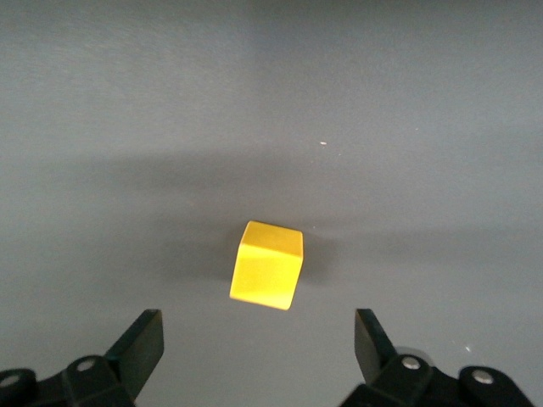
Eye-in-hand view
**how wide the yellow block at (270, 252) is? Reply in plain English.**
Around 4.6 cm, I'd say.

**Length of the yellow block at (270, 252) (longest side)? Reply in plain English.**
6.6 cm end to end.

